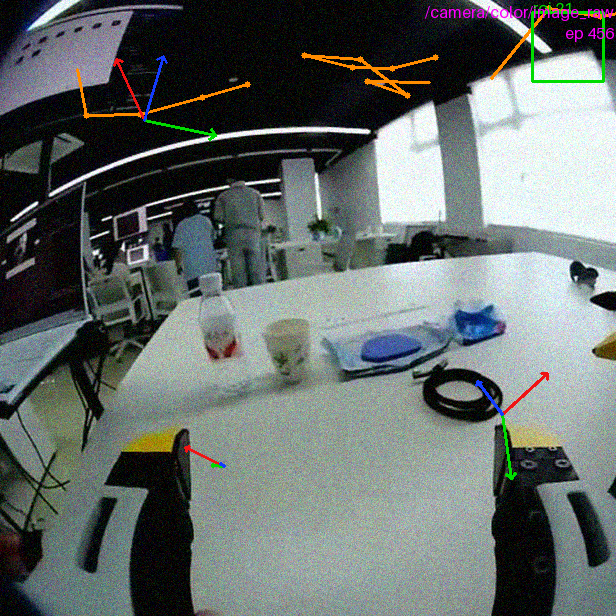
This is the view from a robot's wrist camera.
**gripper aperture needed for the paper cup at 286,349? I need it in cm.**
Somewhere near 6 centimetres.

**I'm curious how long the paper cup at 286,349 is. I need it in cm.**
Estimated 9 centimetres.

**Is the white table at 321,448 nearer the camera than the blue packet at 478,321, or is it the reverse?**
It's the white table.

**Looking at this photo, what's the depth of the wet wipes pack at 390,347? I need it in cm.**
46 centimetres from the camera.

